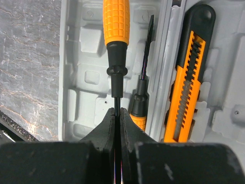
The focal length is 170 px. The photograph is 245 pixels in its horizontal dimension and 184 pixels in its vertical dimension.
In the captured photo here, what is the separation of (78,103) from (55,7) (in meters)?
0.130

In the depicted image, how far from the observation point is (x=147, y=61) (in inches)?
6.86

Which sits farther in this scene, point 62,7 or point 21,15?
point 21,15

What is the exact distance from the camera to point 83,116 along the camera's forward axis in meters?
0.222

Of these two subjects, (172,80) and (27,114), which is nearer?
(172,80)

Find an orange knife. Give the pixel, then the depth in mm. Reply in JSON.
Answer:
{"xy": [188, 80], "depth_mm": 166}

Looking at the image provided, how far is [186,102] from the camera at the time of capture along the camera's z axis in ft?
0.554

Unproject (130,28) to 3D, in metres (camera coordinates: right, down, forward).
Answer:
(0.009, -0.072, 0.186)

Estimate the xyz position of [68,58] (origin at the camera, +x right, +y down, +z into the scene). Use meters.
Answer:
(-0.066, -0.042, 0.202)

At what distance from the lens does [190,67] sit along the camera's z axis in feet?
0.526

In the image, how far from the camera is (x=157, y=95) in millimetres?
173

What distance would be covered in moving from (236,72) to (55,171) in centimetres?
17.2

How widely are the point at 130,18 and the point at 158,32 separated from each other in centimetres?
4.3

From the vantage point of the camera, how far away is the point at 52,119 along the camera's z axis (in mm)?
253

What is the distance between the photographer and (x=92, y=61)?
207 millimetres

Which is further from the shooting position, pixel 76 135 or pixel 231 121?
pixel 76 135

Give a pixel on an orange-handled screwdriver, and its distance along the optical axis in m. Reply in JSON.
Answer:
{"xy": [115, 23], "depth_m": 0.125}

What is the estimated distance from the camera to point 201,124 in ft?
0.557

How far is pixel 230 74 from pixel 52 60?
0.216 m
